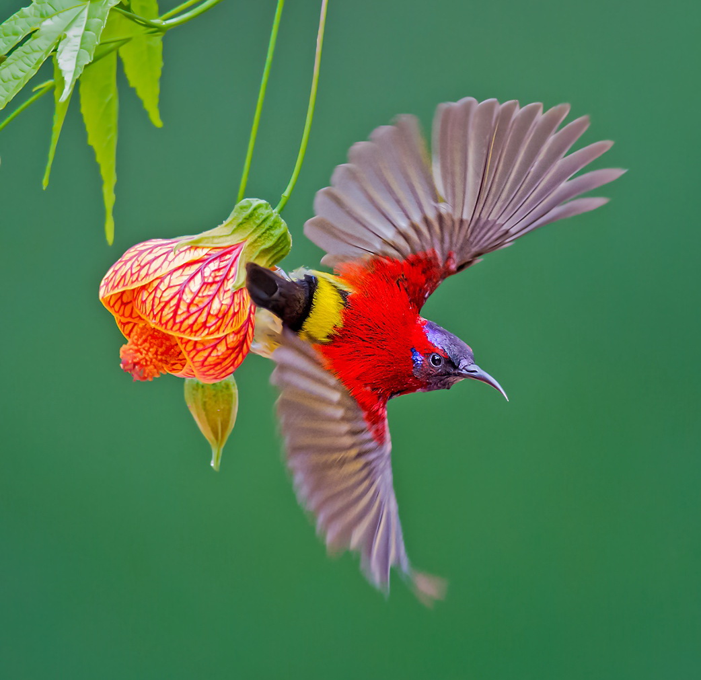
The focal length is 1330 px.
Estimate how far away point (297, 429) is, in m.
0.274
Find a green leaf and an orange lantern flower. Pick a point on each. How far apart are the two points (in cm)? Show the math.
Green leaf: at (102, 126), depth ≈ 29.5 cm
Orange lantern flower: at (192, 296), depth ≈ 27.5 cm
Gap across the image ≈ 4.4 cm
Depth gap = 29.5 - 27.5 = 2.0 cm
Straight-line distance = sqrt(gap across the image^2 + depth gap^2) = sqrt(4.4^2 + 2.0^2) = 4.8 cm
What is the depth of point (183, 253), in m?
0.282
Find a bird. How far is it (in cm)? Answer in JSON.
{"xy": [389, 290], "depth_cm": 29.0}
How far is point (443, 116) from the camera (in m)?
0.265
